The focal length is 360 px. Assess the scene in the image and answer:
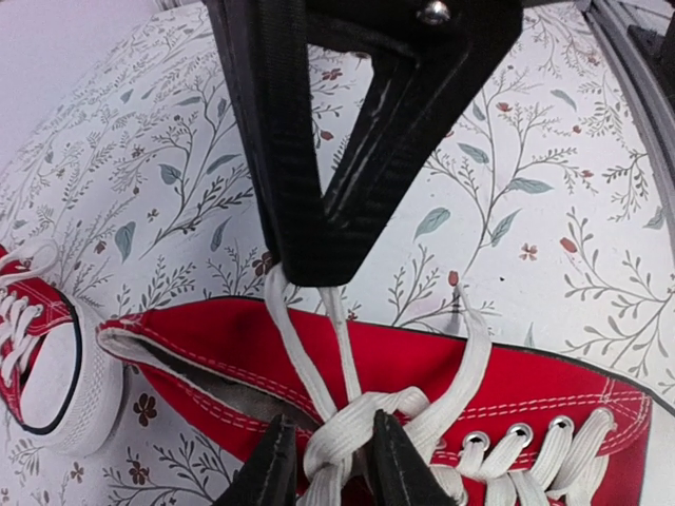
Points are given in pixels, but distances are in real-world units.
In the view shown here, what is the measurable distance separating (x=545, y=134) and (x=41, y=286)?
1.116 feet

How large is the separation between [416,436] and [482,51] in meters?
0.097

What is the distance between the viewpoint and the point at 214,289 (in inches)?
7.52

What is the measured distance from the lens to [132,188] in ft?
0.825

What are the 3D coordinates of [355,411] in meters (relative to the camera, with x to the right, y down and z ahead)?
(0.006, 0.043, 0.089)

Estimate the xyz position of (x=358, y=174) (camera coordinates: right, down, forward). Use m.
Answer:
(0.005, -0.016, 0.077)

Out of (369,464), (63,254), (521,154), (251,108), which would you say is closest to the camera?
(251,108)

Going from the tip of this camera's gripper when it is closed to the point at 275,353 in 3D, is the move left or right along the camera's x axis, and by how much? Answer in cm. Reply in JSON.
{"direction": "left", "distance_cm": 2.2}

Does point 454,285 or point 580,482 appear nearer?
point 580,482

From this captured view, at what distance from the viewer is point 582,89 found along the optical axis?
22.9cm

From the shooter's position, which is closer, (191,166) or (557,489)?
(557,489)

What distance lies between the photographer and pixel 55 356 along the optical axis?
134 mm

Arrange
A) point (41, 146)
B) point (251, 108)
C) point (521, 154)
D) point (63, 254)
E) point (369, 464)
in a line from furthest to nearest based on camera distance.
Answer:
1. point (41, 146)
2. point (63, 254)
3. point (521, 154)
4. point (369, 464)
5. point (251, 108)

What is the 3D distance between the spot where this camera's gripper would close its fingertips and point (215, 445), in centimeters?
8.8

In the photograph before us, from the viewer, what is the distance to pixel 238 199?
22.2 centimetres

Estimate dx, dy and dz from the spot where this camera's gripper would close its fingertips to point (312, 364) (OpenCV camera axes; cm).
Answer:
(-0.8, -1.3, 2.3)

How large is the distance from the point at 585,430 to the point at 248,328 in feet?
0.420

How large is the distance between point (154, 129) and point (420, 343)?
29.1cm

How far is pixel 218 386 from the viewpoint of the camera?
11.5 cm

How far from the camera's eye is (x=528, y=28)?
0.287 m

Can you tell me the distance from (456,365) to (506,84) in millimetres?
227

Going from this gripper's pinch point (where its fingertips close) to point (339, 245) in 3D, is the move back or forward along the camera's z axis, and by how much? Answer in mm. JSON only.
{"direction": "back", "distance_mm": 17}

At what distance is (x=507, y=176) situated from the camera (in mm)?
196

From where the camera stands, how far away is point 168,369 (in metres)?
0.104

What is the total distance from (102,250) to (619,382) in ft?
1.006

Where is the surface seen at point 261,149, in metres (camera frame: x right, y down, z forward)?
(-0.014, -0.019, 0.066)

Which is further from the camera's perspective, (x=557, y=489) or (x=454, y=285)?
(x=454, y=285)
